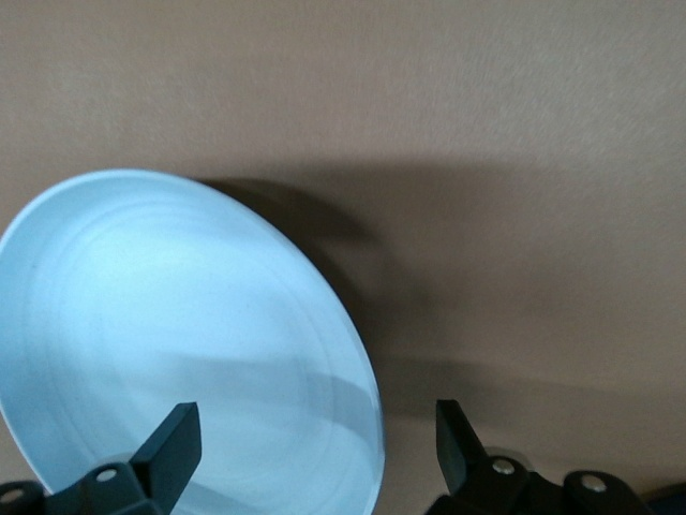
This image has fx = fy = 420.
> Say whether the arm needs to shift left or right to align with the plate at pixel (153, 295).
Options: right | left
left
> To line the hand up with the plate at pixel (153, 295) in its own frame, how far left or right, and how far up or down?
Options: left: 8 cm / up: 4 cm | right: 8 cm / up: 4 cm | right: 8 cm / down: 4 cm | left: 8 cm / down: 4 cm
left: 8 cm / up: 4 cm
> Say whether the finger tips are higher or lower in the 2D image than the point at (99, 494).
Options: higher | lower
higher
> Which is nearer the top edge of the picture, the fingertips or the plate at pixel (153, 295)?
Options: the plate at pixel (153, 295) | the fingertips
the plate at pixel (153, 295)
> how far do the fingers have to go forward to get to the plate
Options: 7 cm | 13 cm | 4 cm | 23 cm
4 cm
